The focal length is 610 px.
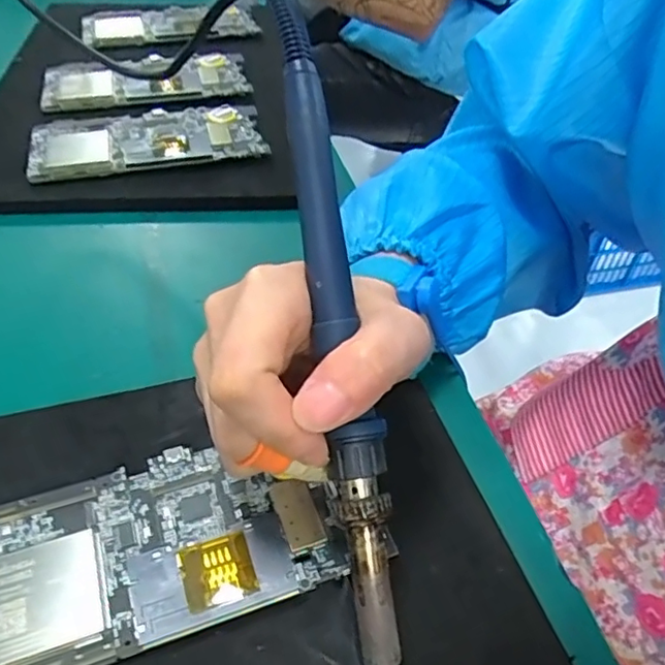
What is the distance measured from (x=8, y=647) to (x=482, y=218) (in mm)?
269

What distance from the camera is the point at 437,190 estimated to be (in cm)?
30.3

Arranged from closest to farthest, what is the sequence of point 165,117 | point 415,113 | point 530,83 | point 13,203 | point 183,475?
point 183,475, point 530,83, point 13,203, point 165,117, point 415,113

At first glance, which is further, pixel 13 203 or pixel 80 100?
pixel 80 100

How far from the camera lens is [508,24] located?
0.324m

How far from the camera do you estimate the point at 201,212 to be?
402 mm

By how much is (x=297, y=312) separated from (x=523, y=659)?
146 mm

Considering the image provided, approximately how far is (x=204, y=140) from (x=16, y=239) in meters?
0.138

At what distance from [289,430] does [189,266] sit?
239 millimetres

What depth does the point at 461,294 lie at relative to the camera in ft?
0.966

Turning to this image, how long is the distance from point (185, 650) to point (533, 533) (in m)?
0.145

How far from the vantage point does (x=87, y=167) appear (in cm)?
40.0

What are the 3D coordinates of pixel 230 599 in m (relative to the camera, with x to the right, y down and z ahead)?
(-0.036, 0.094, 0.210)

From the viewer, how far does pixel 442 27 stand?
887 mm

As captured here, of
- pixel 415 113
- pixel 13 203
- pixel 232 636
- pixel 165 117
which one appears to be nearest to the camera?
pixel 232 636

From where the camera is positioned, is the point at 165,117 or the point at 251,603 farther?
the point at 165,117

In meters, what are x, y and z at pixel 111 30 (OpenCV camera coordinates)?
(-0.195, -0.265, 0.552)

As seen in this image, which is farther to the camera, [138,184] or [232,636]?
[138,184]

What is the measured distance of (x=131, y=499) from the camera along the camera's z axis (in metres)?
0.238

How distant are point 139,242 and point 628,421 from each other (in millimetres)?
318

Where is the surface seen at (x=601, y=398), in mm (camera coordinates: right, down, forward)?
(171, 42, 381)

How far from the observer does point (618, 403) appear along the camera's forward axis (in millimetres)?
367

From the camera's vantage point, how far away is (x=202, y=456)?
0.251 meters
